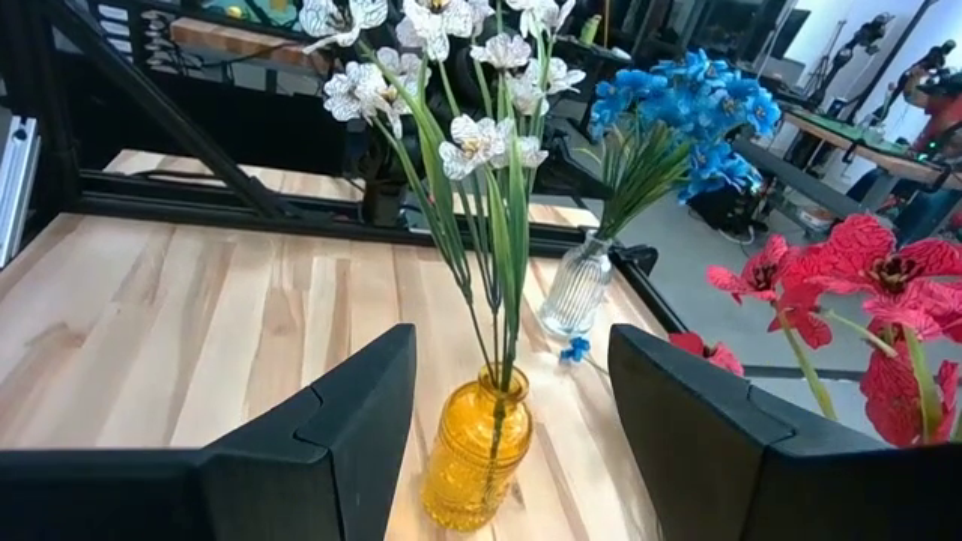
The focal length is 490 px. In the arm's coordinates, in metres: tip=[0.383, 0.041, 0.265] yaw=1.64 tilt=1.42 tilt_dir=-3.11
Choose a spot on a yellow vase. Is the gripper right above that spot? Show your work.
Yellow vase: at (478, 450)
Going straight down, the gripper lands: below the picture
Offset right in the picture ~ 0.031 m
Offset up in the picture ~ 0.128 m
Picture right, in the arm's axes = (cos(yaw), sin(yaw)) = (cos(1.64), sin(1.64)) = (-0.069, 0.998)
Picture up, in the arm's axes = (-sin(yaw), cos(yaw)) = (-0.998, -0.069)
Move = offset right * picture right + offset up * picture up = 0.031 * (-0.069, 0.998) + 0.128 * (-0.998, -0.069) = (-0.130, 0.022) m
Target = tip + move = (0.383, 0.041) + (-0.130, 0.022) = (0.253, 0.063) m
Length of the move = sqrt((-0.130)**2 + 0.022**2) = 0.132 m
Lined up (within 0.02 m)? 0.132 >= 0.02, so no
